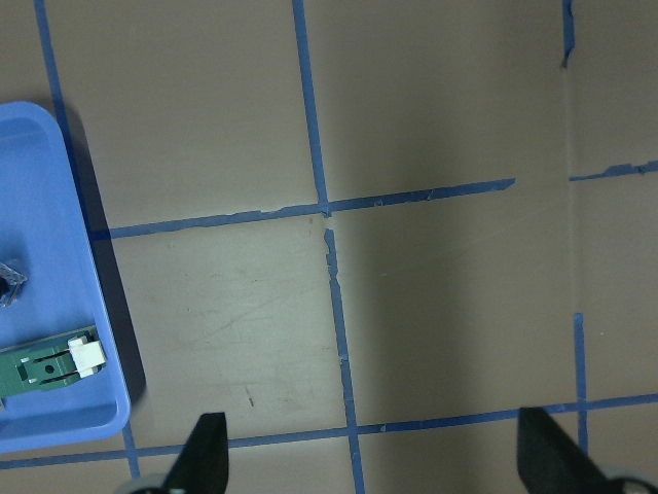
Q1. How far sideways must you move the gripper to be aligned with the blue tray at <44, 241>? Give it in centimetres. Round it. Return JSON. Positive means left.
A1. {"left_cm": 30}

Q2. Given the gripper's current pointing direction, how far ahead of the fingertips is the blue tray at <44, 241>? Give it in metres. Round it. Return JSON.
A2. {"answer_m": 0.32}

